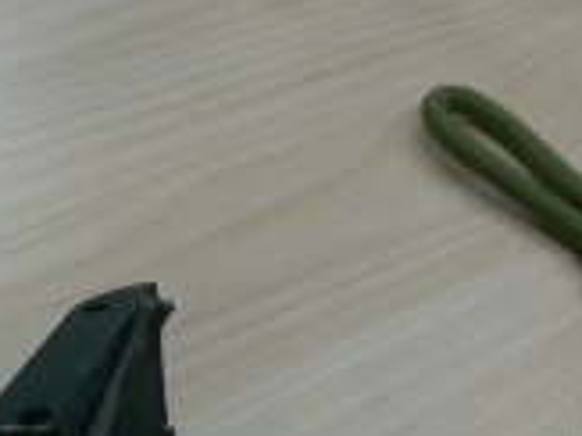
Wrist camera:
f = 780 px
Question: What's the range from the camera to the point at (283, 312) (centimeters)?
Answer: About 17.1 cm from the camera.

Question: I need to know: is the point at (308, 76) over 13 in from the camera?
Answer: no

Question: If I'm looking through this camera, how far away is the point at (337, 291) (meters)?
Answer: About 0.176 m from the camera.

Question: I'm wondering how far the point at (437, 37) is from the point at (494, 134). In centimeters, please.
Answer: That's roughly 5.0 cm.

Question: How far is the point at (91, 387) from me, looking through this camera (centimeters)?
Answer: Approximately 7.5 cm.

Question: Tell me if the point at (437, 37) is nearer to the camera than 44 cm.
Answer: yes

